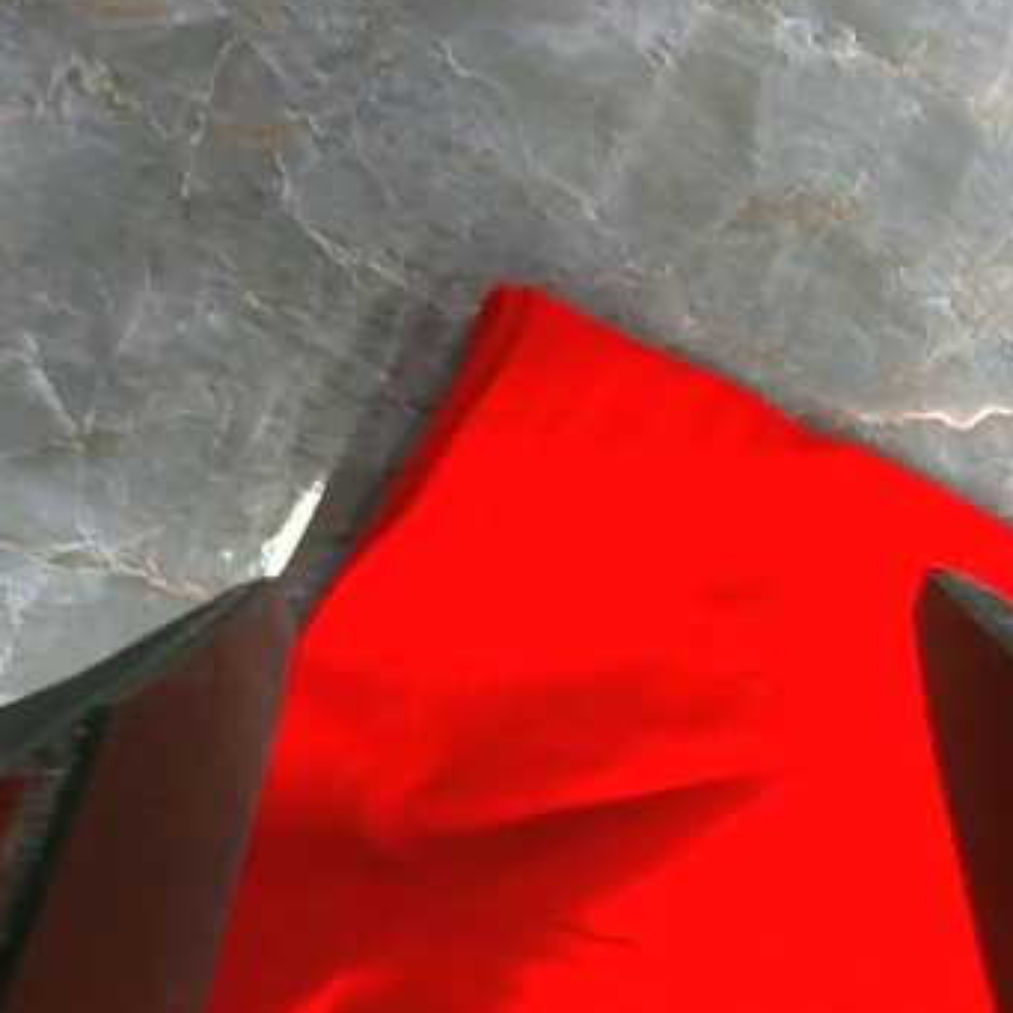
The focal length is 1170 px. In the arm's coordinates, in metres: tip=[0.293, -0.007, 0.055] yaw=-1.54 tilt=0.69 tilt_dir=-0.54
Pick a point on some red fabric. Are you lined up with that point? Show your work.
Red fabric: at (604, 895)
Spot straight below the gripper: (503, 516)
Error right in the image: about 0.011 m
Error up in the image: about -0.064 m
Image right, in the arm's axes = (cos(yaw), sin(yaw)) = (cos(-1.54), sin(-1.54)) = (0.031, -1.000)
Image up, in the arm's axes = (-sin(yaw), cos(yaw)) = (1.000, 0.031)
Move = error right * image right + error up * image up = 0.011 * (0.031, -1.000) + (-0.064) * (1.000, 0.031) = (-0.064, -0.013) m
Goal = tip + move = (0.293, -0.007) + (-0.064, -0.013) = (0.229, -0.020) m
Length of the move = sqrt((-0.064)^2 + (-0.013)^2) = 0.065 m
Lined up (within 0.02 m)? 0.065 >= 0.02, so no
